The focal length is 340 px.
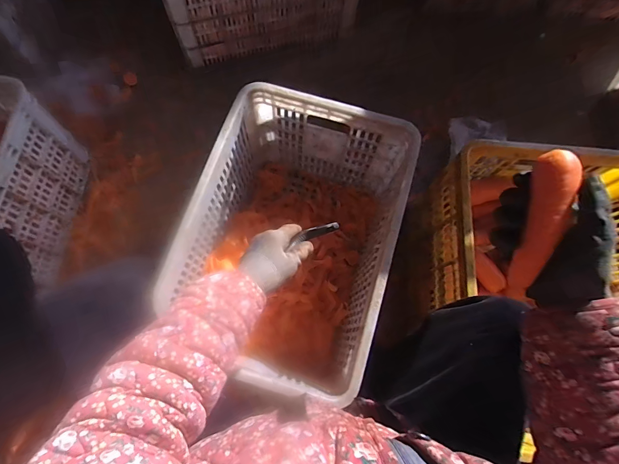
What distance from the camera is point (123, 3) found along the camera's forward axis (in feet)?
3.54

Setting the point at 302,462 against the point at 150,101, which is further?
the point at 150,101

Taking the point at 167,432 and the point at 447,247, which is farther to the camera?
the point at 447,247

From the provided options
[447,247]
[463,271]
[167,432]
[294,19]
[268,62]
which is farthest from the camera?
[268,62]

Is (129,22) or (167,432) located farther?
(129,22)

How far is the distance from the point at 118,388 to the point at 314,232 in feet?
0.95

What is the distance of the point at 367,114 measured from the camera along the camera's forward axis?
669mm

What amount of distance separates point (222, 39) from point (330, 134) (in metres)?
0.46

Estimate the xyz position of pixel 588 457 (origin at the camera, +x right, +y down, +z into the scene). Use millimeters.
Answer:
(236, 192, 296)

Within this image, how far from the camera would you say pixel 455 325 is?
1.507 feet

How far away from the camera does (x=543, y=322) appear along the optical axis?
0.33 m

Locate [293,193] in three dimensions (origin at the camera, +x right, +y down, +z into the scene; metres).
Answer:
(-0.044, -0.103, 0.930)

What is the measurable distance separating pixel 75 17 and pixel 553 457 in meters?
1.53

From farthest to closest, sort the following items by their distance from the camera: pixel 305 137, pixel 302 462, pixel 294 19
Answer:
1. pixel 294 19
2. pixel 305 137
3. pixel 302 462

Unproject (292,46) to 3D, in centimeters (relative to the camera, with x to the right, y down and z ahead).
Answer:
(-5.3, -54.9, 104.3)

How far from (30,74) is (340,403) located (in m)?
1.07

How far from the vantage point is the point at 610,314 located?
0.30 meters

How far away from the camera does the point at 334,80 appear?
3.866 ft

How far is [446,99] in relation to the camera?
3.514ft

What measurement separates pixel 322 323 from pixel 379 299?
268 millimetres

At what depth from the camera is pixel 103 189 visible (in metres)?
0.90

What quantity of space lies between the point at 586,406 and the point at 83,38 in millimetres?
1463

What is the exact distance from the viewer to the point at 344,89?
119.7cm
